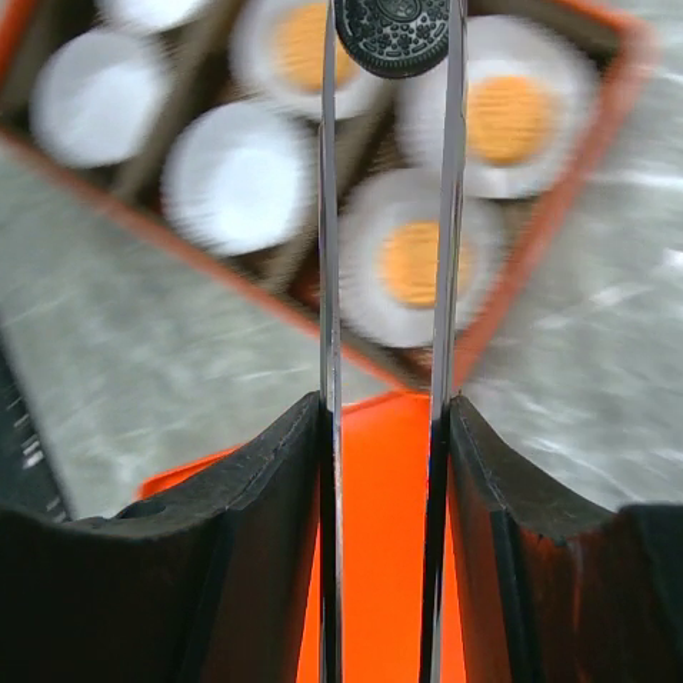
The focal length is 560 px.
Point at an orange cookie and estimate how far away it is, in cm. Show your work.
Position in the image: (510, 110)
Endpoints: (512, 76), (512, 163)
Span in pixels = 163 − 76 = 87 px
True span ≈ 4.7 cm
Distance from the camera = focal length × true span ÷ span in pixels = 560 × 4.7 ÷ 87 = 30.3 cm
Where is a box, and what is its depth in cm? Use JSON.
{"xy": [277, 276], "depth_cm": 29.3}
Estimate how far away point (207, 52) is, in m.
0.306
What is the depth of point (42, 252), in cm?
37.5
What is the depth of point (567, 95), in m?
0.292
